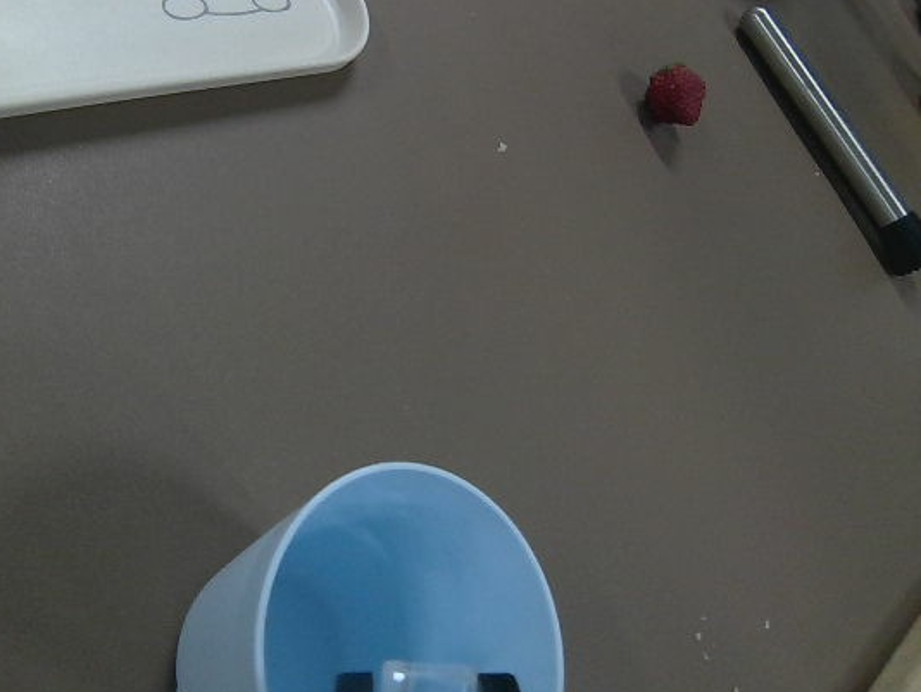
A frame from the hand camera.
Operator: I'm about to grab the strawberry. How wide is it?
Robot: ~2.9 cm
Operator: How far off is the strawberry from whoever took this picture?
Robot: ~43.4 cm
